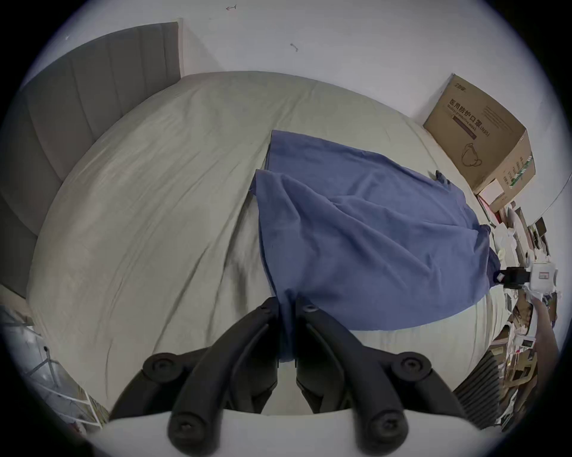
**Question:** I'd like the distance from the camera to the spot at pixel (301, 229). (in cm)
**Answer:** around 17.6 centimeters

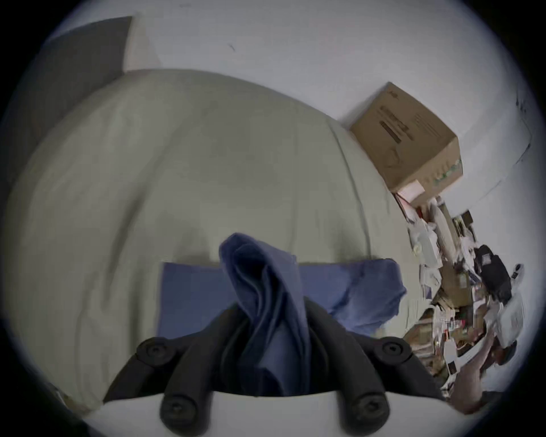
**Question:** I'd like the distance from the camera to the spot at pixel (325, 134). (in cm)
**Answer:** around 61.3 centimeters

